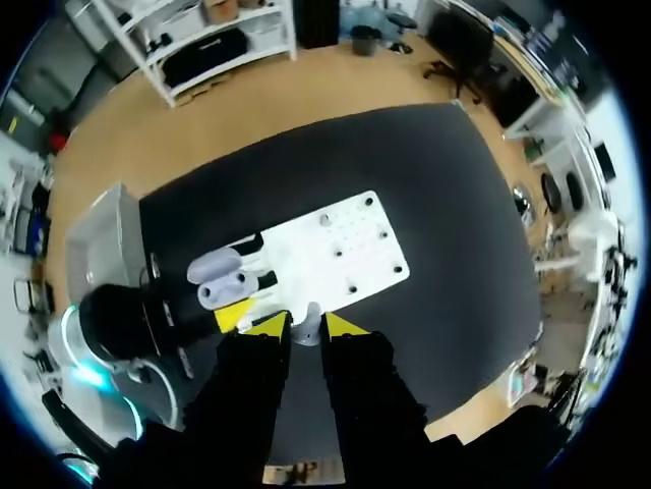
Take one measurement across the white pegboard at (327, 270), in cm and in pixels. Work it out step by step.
Real size ~ 15.8 cm
Endpoints: (306, 215), (341, 307)
Apparent size = sqrt((341 - 306)**2 + (307 - 215)**2) = 98 px
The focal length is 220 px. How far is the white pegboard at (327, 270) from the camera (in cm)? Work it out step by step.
Distance = focal length * real size / apparent size = 220 * 15.8 / 98 = 35.5 cm
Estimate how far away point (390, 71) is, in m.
1.324
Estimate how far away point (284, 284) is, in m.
0.332
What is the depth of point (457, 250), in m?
0.335
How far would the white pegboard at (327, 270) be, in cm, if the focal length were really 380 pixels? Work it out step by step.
Distance = focal length * real size / apparent size = 380 * 15.8 / 98 = 61.3 cm
